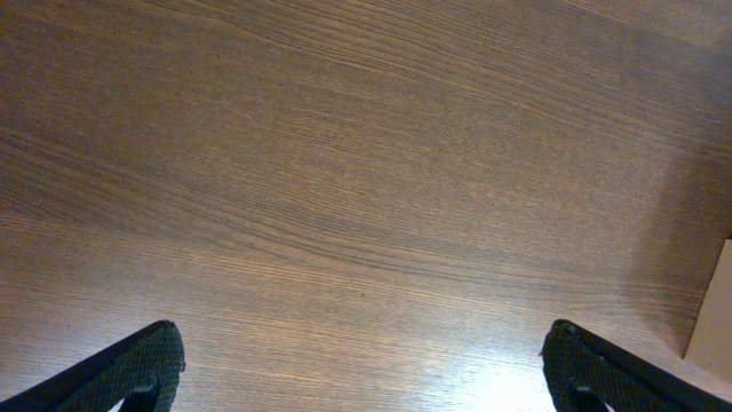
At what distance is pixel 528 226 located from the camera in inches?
13.51

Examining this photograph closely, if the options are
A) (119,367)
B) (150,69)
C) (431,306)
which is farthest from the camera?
(431,306)

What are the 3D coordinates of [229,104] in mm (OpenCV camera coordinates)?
(-110, -81, 294)

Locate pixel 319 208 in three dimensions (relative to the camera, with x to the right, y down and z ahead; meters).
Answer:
(-0.040, 0.001, 0.311)

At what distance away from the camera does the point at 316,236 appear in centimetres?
31.2

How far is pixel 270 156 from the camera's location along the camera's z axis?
302 mm

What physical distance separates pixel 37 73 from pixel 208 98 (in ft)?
0.397

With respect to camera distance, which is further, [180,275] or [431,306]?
[431,306]

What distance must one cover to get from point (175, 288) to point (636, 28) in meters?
0.473

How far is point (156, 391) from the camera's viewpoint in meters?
0.084

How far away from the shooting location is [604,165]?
0.351 meters

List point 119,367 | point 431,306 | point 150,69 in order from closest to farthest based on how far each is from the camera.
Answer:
point 119,367
point 150,69
point 431,306

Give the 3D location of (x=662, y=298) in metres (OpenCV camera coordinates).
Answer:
(0.300, 0.092, 0.373)

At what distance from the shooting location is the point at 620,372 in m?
0.068

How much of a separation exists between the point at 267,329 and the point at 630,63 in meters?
0.412

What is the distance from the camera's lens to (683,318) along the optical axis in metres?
0.379

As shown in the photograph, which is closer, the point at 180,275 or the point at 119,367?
the point at 119,367

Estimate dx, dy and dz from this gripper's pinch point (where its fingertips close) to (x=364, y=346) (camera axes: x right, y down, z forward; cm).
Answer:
(-0.2, 8.9, 23.1)

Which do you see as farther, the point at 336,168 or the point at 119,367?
the point at 336,168

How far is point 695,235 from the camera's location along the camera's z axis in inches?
14.70

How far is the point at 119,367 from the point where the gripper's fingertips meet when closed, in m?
0.053

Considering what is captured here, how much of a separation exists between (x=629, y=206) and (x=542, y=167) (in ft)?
0.336

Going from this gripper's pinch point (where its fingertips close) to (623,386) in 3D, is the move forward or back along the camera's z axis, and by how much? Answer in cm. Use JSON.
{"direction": "back", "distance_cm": 2.8}

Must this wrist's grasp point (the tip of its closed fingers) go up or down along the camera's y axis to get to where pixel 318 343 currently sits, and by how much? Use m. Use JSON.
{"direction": "down", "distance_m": 0.084}

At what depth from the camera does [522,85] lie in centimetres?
33.2

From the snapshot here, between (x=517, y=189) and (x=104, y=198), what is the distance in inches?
13.57

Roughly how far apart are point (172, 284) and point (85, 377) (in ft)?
0.844
